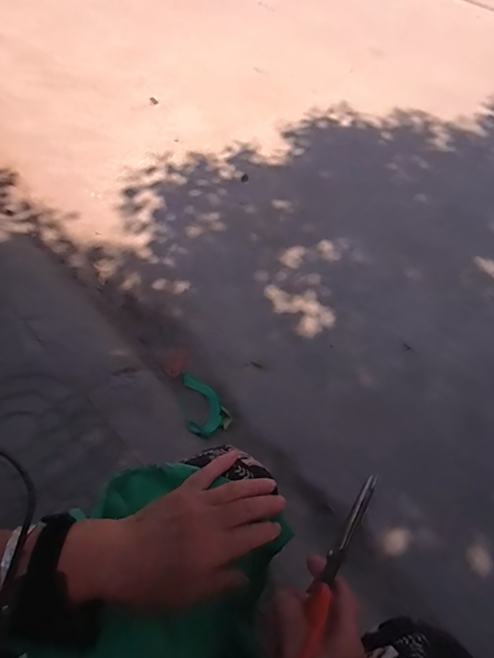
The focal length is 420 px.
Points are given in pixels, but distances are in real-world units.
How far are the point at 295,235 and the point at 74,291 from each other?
71.1cm

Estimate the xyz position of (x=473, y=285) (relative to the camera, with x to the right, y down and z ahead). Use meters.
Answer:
(0.722, -0.137, 1.349)

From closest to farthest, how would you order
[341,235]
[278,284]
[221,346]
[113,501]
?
1. [113,501]
2. [221,346]
3. [278,284]
4. [341,235]

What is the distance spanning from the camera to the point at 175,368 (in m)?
1.130

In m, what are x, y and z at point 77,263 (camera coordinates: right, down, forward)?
(-0.518, -0.199, 1.292)

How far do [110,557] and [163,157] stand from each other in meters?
1.505

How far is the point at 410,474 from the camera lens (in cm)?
100.9

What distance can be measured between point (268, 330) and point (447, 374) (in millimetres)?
512

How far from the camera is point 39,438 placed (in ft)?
3.085

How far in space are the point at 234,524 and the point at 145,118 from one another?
1711 millimetres

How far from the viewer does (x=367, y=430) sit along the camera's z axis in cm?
109.6

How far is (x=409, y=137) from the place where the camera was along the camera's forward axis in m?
1.714

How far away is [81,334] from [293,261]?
2.194 feet

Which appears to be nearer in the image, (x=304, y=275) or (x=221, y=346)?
(x=221, y=346)

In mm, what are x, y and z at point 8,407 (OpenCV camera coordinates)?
(-546, 179, 969)

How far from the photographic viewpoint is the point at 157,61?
1971 mm

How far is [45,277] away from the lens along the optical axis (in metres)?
1.180

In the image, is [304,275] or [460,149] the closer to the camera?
[304,275]

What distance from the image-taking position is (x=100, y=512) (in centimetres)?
39.0

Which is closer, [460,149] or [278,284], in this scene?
[278,284]

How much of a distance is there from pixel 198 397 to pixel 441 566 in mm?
651

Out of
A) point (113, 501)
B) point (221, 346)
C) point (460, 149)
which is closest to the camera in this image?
point (113, 501)

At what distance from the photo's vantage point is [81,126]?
1.623m
